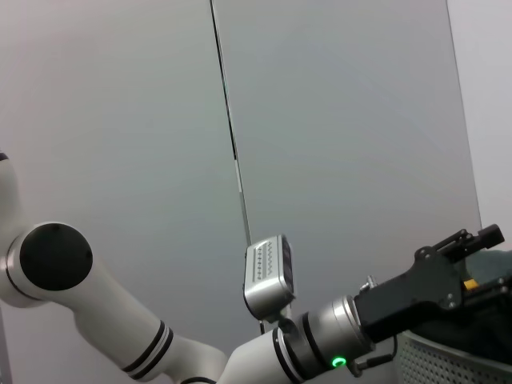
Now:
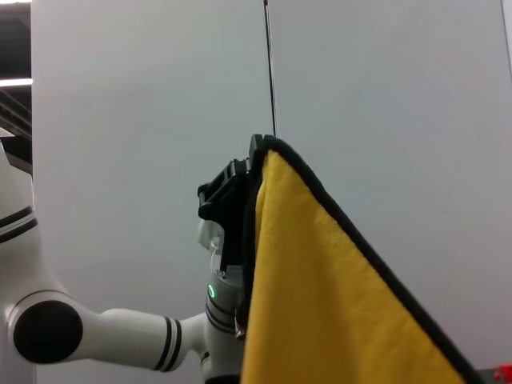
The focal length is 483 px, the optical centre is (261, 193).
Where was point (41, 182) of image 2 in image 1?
out of view
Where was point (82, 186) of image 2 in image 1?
[27, 142]
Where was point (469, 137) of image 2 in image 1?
[408, 69]
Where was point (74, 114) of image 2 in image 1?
[10, 68]
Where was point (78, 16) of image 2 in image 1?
out of view
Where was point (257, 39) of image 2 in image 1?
out of view
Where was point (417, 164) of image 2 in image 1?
[361, 98]
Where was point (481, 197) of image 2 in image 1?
[421, 126]
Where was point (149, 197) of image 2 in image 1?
[99, 149]
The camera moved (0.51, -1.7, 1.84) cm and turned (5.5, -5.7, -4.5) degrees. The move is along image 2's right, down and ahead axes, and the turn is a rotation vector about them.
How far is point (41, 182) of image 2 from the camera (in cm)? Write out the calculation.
Same point in image 1: out of view, so can't triangulate
Depth by eye ~ 75.0 cm
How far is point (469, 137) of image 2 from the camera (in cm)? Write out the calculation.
Same point in image 1: (408, 69)
Lens distortion: small
Corrected for the turn = (408, 69) rotated by (-5.5, 5.7, 4.5) degrees = (467, 128)
Disparity in y = 128 - 137 = -9 px, too small to triangulate
Depth by eye ~ 78.3 cm
